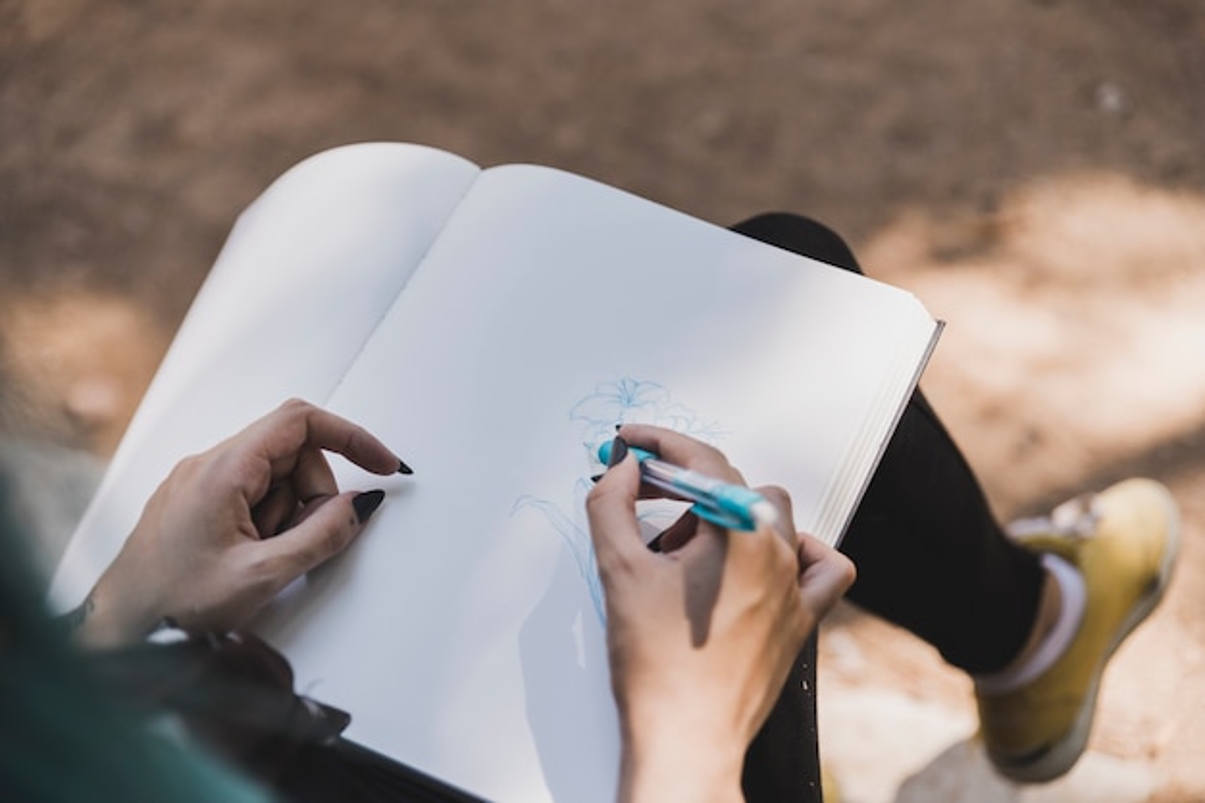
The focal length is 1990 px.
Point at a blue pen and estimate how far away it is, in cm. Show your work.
Position in the image: (703, 492)
Edges: (599, 447), (772, 522)
Size in the image = √((772 − 599)² + (522 − 447)²) = 189 px
Physical size ≈ 9.5 cm
Distance from the camera = focal length × physical size / size in the image = 1990 × 9.5 / 189 = 100.0 cm
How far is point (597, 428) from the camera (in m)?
1.134
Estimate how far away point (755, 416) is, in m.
1.127
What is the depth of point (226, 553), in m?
1.046
